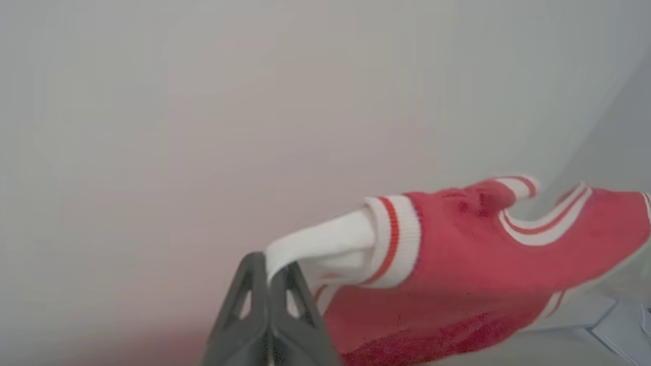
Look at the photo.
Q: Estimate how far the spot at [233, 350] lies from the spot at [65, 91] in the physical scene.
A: 269 mm
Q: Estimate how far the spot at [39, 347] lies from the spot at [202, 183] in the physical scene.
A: 217 mm
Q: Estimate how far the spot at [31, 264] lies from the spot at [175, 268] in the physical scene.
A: 120 mm
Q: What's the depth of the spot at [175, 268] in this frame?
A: 369 mm
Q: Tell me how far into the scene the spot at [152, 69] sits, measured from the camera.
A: 288 mm
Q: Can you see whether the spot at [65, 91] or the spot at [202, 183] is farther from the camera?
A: the spot at [202, 183]
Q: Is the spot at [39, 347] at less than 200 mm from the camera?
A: no
